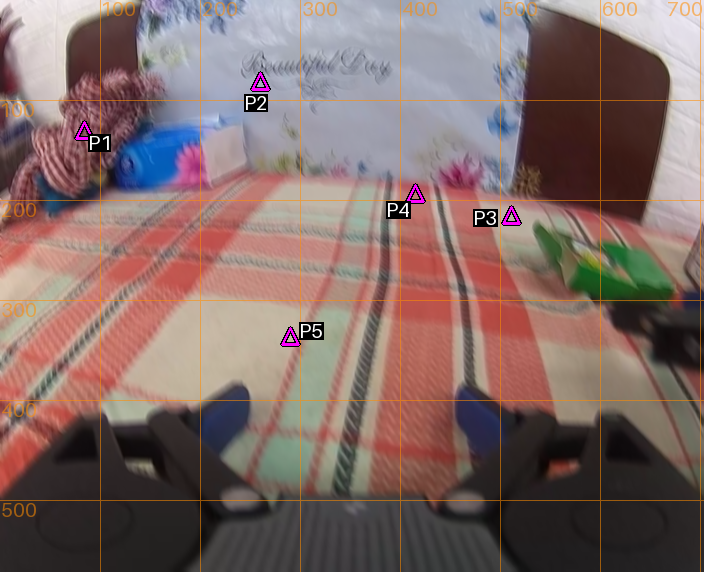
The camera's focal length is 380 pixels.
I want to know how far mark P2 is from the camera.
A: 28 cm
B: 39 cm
B
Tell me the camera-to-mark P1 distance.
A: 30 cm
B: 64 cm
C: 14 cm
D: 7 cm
A
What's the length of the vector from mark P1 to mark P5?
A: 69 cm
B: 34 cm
B
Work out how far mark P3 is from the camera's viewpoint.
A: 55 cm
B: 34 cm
B
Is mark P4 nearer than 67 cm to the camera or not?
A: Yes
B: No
A
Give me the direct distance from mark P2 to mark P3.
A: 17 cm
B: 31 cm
B
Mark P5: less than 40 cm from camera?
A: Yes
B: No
A
